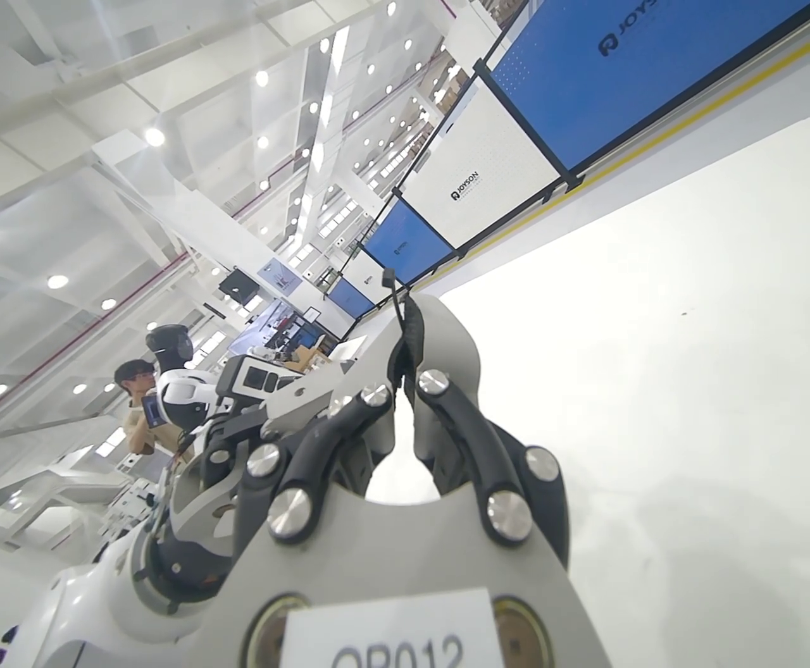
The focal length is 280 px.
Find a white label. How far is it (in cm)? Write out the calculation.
Location: (434, 629)
Edges: (285, 628), (495, 628)
Size in the image = 495 − 285 = 210 px
Real size ≈ 3.3 cm
Distance = focal length × real size / size in the image = 280 × 3.3 / 210 = 4.4 cm
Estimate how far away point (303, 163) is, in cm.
552.3
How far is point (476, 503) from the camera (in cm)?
6.1
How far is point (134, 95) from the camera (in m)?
2.877
